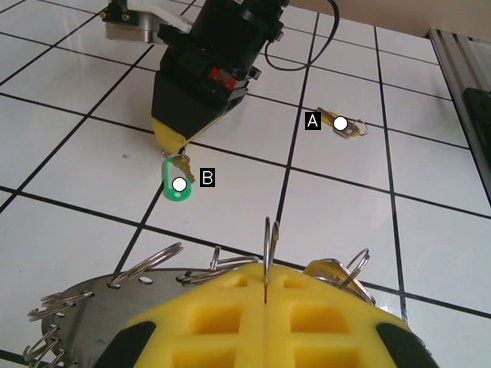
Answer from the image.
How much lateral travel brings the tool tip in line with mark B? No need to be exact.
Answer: 0.07m to the left
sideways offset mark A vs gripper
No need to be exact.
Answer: 0.08m to the right
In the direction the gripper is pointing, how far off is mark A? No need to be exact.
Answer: 0.30m
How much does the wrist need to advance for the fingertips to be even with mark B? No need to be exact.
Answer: 0.19m
